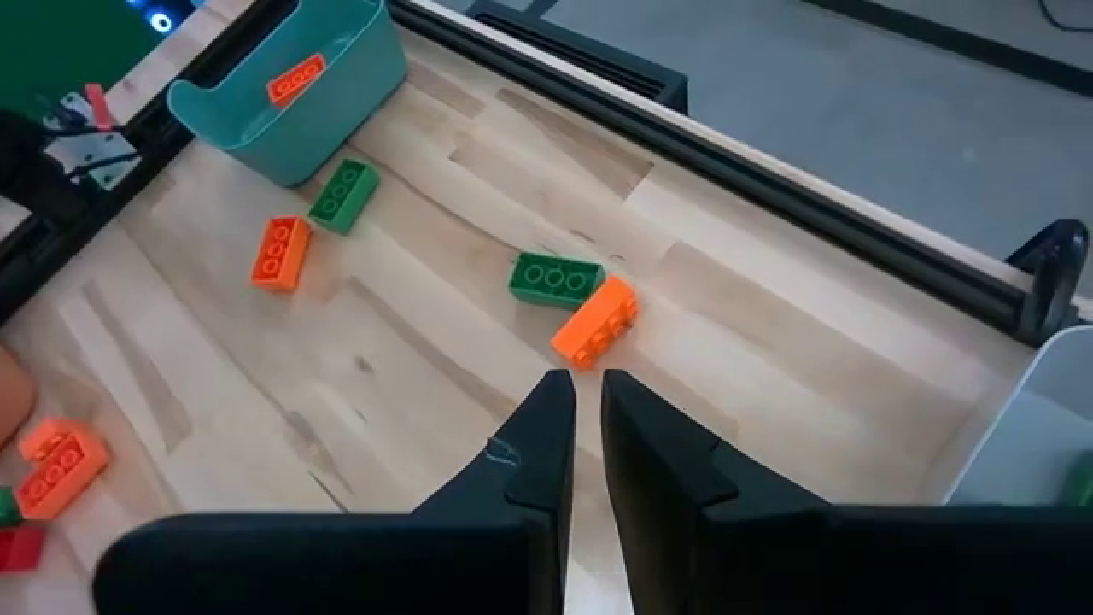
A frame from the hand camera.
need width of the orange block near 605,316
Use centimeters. I'd put it at 3.3 cm.
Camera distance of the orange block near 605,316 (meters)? I'd estimate 0.370 m.
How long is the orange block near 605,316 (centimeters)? My estimate is 6.3 cm.
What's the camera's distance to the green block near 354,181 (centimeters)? Maybe 48.7 cm.
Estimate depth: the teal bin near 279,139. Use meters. About 0.472 m.
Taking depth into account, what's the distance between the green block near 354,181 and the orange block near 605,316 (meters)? Around 0.265 m, point to point.
